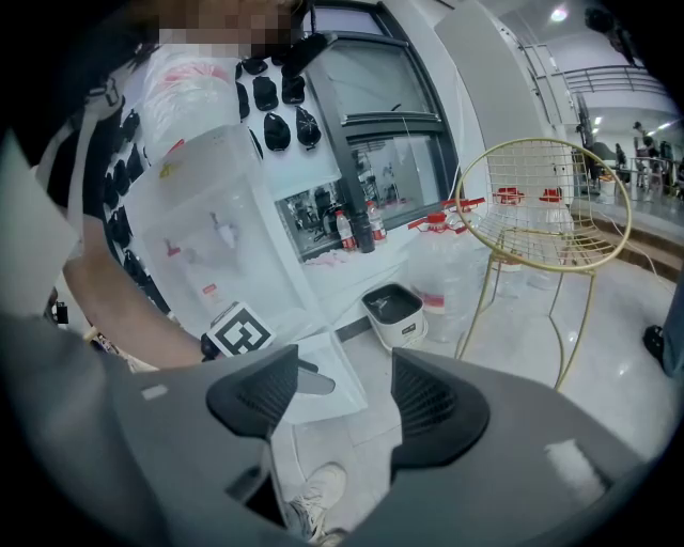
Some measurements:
The z-distance from the camera to the point at (291, 169) is 33 inches.
The z-distance from the camera to the point at (385, 180) is 42 inches.
The z-distance from the camera to the point at (390, 128) is 33 inches.
The z-distance from the camera to the point at (267, 161) is 30 inches.
The z-distance from the camera to the point at (314, 266) is 32 inches.
The z-distance from the camera to the point at (343, 156) is 31 inches.
The camera is separated from the point at (247, 308) by 7 inches.
From the point at (343, 156) to the point at (247, 308) it is 36 inches.
